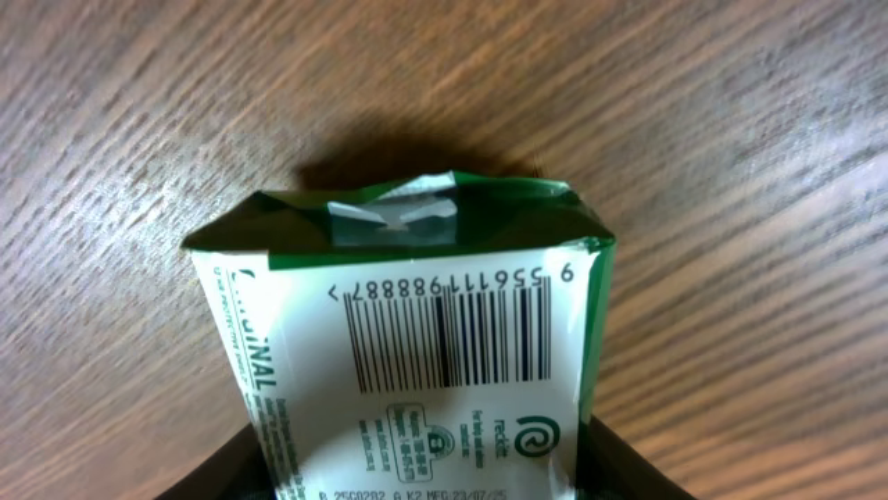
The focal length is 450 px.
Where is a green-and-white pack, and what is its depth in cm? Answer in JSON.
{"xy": [408, 293], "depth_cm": 5.4}
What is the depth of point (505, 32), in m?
0.067
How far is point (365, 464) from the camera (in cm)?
6.5
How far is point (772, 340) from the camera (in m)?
0.085
